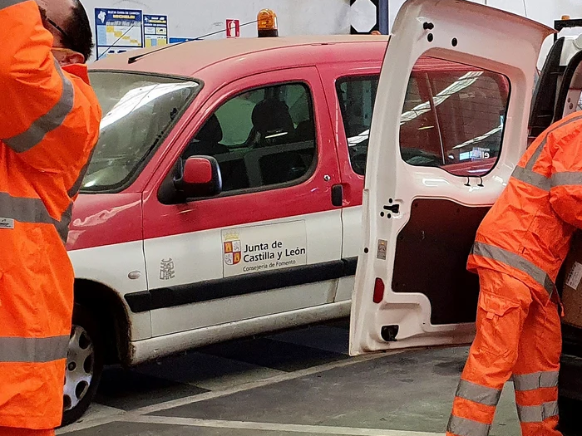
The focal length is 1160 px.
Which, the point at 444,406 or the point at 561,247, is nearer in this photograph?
the point at 561,247

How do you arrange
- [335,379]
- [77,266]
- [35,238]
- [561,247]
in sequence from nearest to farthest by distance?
[35,238]
[561,247]
[77,266]
[335,379]

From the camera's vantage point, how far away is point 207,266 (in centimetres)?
603

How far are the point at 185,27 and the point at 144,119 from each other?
4463mm

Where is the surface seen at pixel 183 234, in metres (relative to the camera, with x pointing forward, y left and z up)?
(5.93, 0.53, -0.08)

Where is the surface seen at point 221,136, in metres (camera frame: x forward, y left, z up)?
(6.21, 0.36, 0.43)

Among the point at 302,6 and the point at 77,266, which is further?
the point at 302,6

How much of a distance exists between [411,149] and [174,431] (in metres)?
1.77

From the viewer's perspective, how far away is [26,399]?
2.47 metres

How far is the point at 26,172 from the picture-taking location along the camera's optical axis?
8.27ft

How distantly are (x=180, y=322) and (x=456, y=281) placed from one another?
1767 millimetres

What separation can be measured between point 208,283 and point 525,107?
6.41ft

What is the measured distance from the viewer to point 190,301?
598 cm

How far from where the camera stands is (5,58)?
7.64 ft

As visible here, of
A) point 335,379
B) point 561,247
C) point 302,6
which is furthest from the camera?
point 302,6

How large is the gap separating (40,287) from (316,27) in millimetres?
9279

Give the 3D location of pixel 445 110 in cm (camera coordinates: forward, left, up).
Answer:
(615, -82, 57)

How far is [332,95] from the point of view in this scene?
6639 mm

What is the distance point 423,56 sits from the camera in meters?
4.44

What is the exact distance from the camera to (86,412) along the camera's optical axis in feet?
19.4

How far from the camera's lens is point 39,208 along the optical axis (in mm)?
2536

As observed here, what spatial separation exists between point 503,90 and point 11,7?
318 centimetres

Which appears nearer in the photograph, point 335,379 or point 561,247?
point 561,247
